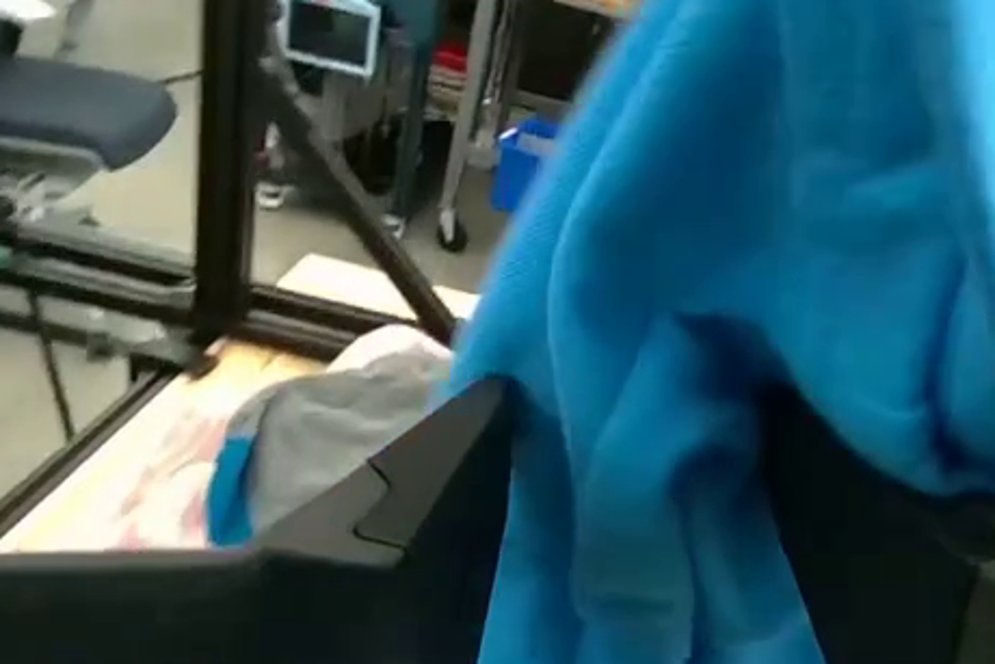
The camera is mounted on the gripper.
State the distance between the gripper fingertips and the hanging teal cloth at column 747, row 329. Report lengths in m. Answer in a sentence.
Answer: The Euclidean distance from the gripper fingertips to the hanging teal cloth at column 747, row 329 is 0.027 meters.
